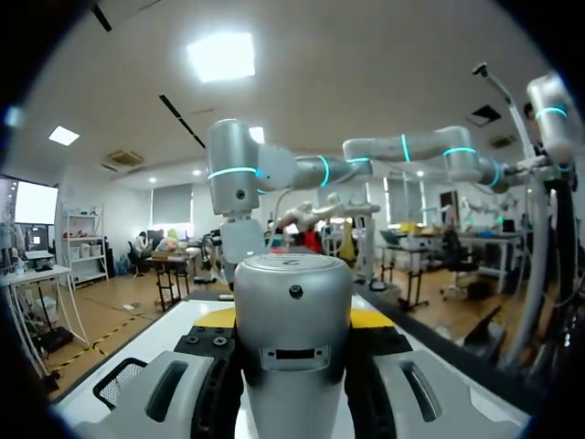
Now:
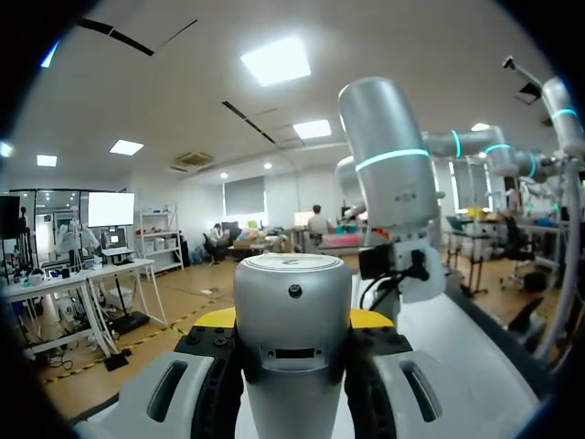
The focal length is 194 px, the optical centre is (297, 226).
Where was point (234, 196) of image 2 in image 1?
[161, 202]
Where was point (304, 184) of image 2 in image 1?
hidden
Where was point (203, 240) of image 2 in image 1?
[128, 248]
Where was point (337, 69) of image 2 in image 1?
[283, 73]
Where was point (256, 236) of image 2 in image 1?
[174, 247]
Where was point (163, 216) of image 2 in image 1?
[90, 219]
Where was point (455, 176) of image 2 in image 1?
[389, 192]
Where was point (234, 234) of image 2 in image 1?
[155, 244]
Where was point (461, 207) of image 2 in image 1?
[393, 222]
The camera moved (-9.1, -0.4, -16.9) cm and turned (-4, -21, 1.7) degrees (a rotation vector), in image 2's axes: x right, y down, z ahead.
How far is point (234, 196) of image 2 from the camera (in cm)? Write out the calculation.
Same point in image 1: (161, 202)
Lens distortion: too large to triangulate
Estimated depth ≈ 540.0 cm
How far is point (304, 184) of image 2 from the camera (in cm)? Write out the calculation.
Same point in image 1: hidden, so can't triangulate
Estimated depth ≈ 493.0 cm
